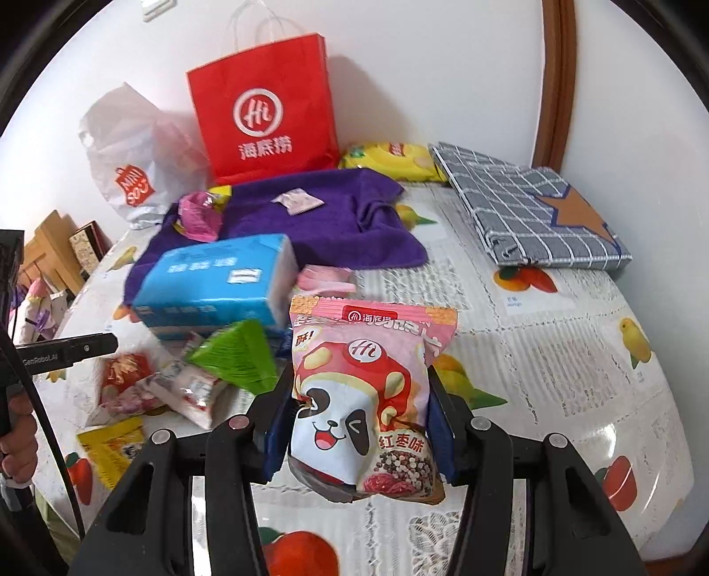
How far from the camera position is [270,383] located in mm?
177

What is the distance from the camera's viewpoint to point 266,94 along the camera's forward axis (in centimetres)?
30.7

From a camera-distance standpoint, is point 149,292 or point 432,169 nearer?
point 149,292

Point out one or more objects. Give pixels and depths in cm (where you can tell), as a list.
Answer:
- checked fabric bag (532, 208): 33.3 cm
- pink panda snack bag (368, 399): 8.1 cm
- yellow packet (111, 448)
- red packet (122, 370)

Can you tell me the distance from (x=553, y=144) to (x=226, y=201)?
64.9 cm

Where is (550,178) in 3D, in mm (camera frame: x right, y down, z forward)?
(361, -233, 387)

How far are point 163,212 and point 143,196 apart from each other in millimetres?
57

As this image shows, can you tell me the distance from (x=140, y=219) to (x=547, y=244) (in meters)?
0.710

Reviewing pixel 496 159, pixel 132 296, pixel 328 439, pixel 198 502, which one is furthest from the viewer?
pixel 496 159

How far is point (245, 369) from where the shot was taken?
0.552 ft

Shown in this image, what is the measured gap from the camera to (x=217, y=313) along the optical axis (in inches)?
7.79

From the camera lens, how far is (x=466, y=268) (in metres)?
0.273

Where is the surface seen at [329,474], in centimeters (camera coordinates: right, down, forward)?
(-0.9, 4.9, 6.5)

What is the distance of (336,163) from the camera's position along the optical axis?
41.9 centimetres

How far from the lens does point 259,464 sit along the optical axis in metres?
0.061

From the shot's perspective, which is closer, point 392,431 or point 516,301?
point 392,431

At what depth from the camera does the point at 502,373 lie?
7.49 inches

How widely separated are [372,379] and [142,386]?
21.3cm
